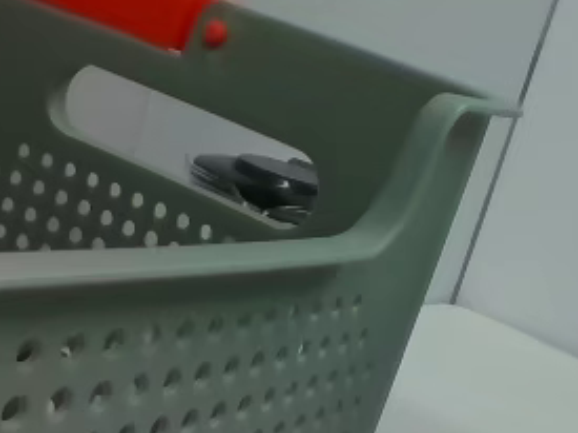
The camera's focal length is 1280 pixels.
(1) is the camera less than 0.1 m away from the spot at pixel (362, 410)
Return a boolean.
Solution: false
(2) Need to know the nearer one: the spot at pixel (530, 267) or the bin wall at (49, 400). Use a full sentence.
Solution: Measured from the camera, the closer of the spot at pixel (530, 267) and the bin wall at (49, 400) is the bin wall at (49, 400).
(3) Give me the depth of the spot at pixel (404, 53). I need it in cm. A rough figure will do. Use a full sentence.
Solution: The spot at pixel (404, 53) lies at roughly 78 cm from the camera.
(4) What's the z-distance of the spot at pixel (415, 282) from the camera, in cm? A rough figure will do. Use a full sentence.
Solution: The camera is separated from the spot at pixel (415, 282) by 34 cm.
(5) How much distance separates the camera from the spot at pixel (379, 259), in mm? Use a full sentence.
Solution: The spot at pixel (379, 259) is at a depth of 308 mm.
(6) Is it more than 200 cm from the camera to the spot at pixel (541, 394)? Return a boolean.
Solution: false
